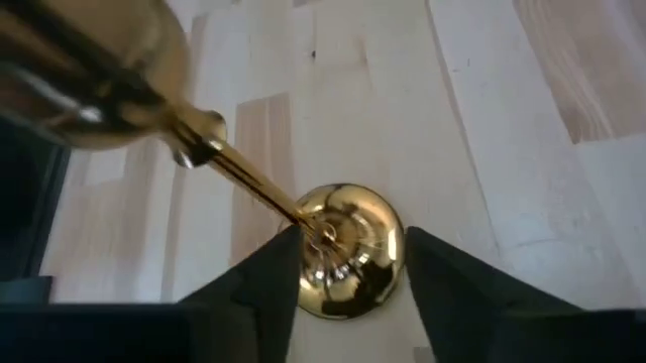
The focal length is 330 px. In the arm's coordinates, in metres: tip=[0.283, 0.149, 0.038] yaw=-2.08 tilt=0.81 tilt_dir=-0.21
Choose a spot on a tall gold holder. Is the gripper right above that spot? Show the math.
Tall gold holder: at (93, 64)
Going straight down, the gripper lands at: (374, 260)
Gap right in the picture ~ -0.014 m
Gap up in the picture ~ 0.002 m
Picture right, in the arm's axes = (cos(yaw), sin(yaw)) = (cos(-2.08), sin(-2.08)) = (-0.487, -0.873)
Picture up, in the arm's axes = (-sin(yaw), cos(yaw)) = (0.873, -0.487)
Move = gap right * picture right + gap up * picture up = -0.014 * (-0.487, -0.873) + 0.002 * (0.873, -0.487) = (0.009, 0.011) m
New position = tip + move = (0.283, 0.149) + (0.009, 0.011) = (0.292, 0.160) m
Length of the move = sqrt(0.009**2 + 0.011**2) = 0.014 m
Lined up (within 0.02 m)? 0.014 < 0.02, so yes
